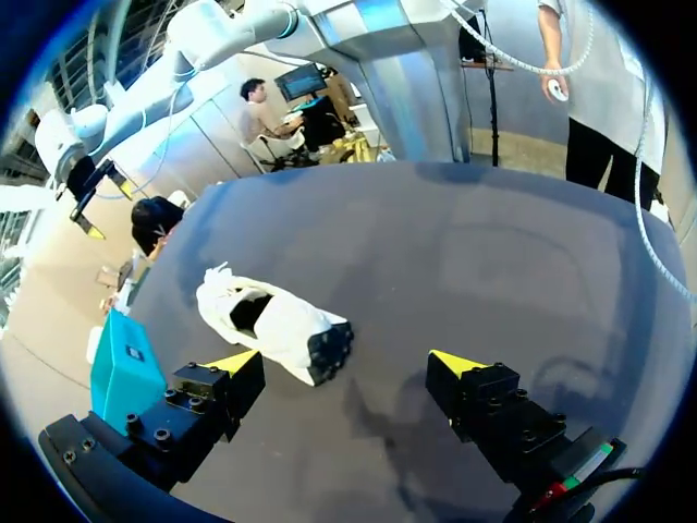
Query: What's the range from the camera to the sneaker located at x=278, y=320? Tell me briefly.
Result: The depth of the sneaker located at x=278, y=320 is 18.5 centimetres.
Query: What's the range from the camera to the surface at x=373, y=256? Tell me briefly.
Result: The depth of the surface at x=373, y=256 is 32.6 centimetres.
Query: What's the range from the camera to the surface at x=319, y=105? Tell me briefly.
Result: The depth of the surface at x=319, y=105 is 201.7 centimetres.
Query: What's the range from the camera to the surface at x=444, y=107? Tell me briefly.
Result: The depth of the surface at x=444, y=107 is 53.7 centimetres.
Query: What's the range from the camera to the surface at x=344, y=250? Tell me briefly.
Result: The depth of the surface at x=344, y=250 is 35.4 centimetres.
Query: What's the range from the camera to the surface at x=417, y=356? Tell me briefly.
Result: The depth of the surface at x=417, y=356 is 22.9 centimetres.
